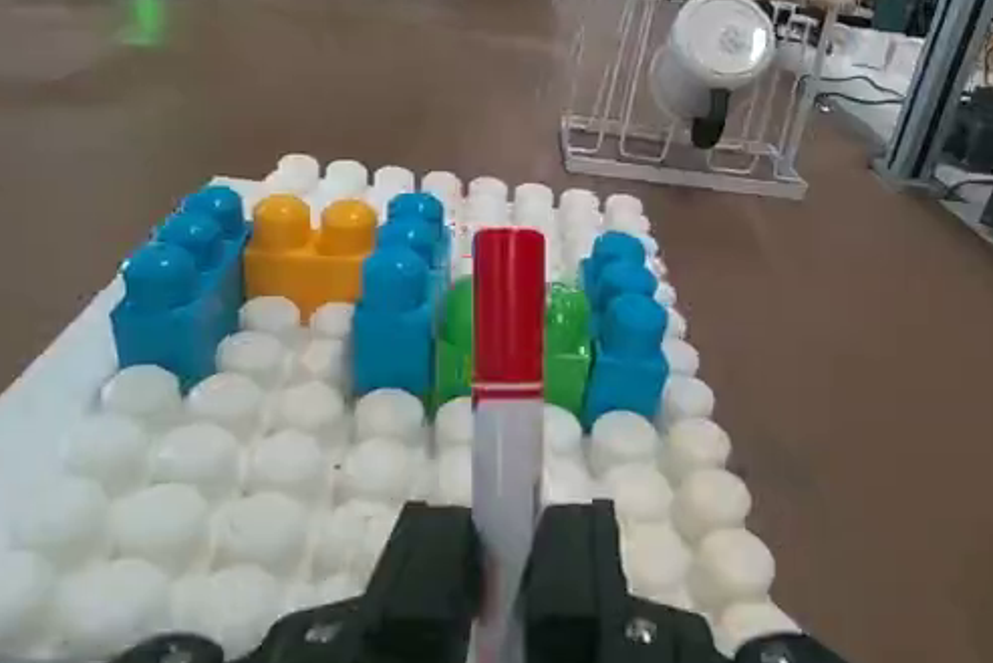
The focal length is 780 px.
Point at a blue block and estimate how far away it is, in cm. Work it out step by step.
Location: (629, 369)
Edges: (621, 410), (643, 297)
Size in pixels = √((643 - 621)² + (410 - 297)²) = 115 px
Real size ≈ 4.8 cm
Depth = focal length · real size / size in pixels = 780 · 4.8 / 115 = 32.6 cm
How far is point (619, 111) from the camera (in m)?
0.862
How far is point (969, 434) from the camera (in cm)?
42.3
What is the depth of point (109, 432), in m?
0.269
